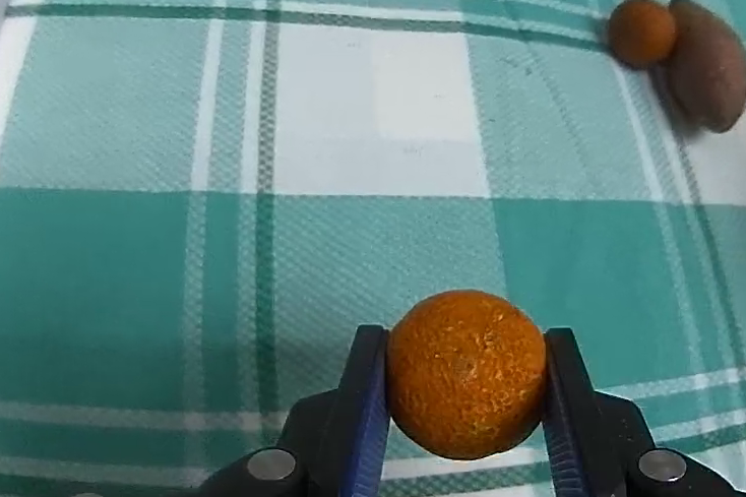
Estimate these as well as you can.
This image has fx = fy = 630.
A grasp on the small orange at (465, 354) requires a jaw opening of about 2.8 cm.
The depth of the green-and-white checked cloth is 22.5 cm.
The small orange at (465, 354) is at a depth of 10.6 cm.
